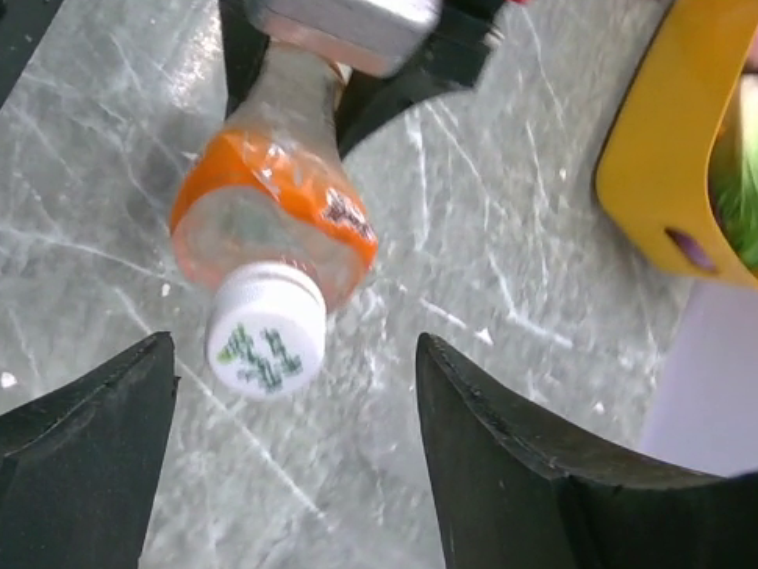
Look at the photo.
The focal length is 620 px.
The white cap at (x=266, y=327) is approximately 2.9 cm in width.
The picture puts the white cap at (x=266, y=327) at a depth of 15.1 cm.
